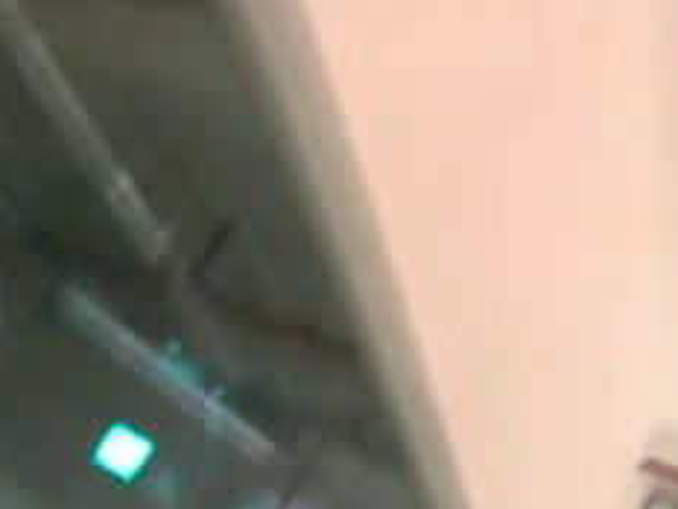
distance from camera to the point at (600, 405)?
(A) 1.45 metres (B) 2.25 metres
(B) 2.25 metres
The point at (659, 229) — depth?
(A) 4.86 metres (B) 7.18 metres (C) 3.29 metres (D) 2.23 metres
(D) 2.23 metres
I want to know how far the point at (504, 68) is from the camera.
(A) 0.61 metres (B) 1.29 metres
(B) 1.29 metres
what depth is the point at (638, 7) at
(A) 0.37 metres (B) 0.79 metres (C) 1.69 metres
(C) 1.69 metres
